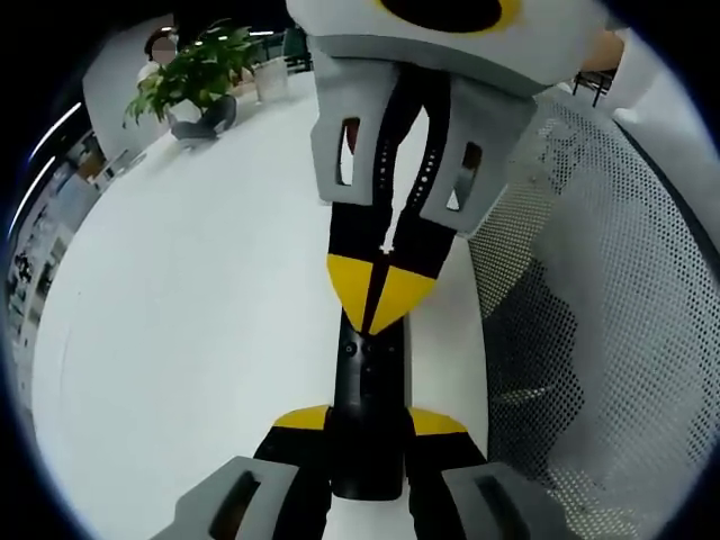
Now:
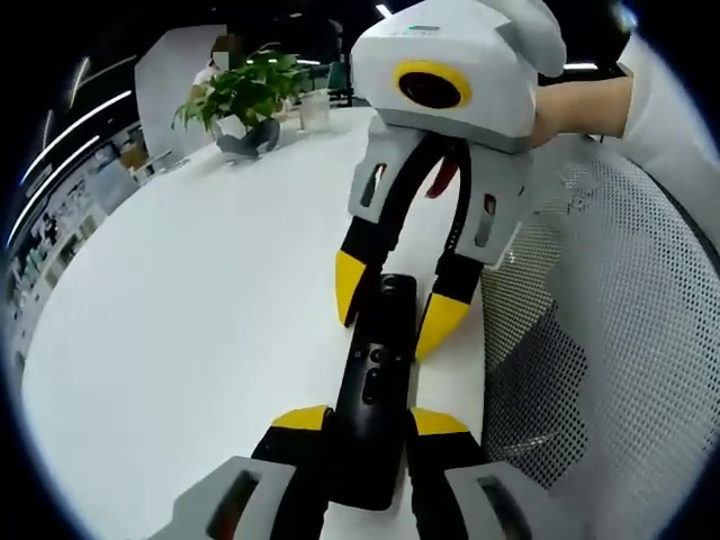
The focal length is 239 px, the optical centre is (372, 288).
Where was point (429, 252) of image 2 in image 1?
hidden
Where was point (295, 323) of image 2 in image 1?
[282, 314]
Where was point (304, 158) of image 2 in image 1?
[264, 130]
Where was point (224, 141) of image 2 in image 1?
[179, 128]
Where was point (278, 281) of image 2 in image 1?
[256, 271]
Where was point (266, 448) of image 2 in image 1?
on the gripper
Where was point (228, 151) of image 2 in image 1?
[184, 137]
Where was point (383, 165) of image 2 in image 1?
moved
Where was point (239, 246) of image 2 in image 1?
[209, 239]
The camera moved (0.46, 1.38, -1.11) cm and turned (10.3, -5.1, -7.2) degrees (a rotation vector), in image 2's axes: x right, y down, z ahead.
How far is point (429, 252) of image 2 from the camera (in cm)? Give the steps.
In image 1: hidden, so can't triangulate
Depth by eye ≈ 22.1 cm
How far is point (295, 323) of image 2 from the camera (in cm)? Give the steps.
In image 1: (282, 314)
Lens distortion: small
Without the rotation = (282, 314) rotated by (-10.3, 5.1, 7.2) degrees = (298, 347)
Disparity in y = 347 − 323 = 24 px
Pixels from centre = 347 − 288 = 59 px
Depth = (focal length × move down − pixels from centre × move ahead) / disparity = (239 × 1.38 − 59 × (-1.11)) / 24 = (329.82 − (-65.49)) / 24 = 395.31 / 24 = 16.5 cm
